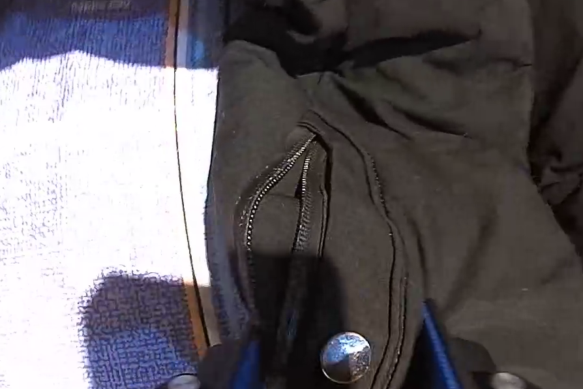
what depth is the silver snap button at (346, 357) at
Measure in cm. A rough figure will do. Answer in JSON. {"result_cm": 9}
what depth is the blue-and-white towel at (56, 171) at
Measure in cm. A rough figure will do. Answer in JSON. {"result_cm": 15}
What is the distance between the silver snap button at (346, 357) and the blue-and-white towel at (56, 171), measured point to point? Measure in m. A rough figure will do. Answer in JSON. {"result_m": 0.15}
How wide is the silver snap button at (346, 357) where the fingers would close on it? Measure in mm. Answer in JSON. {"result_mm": 13}
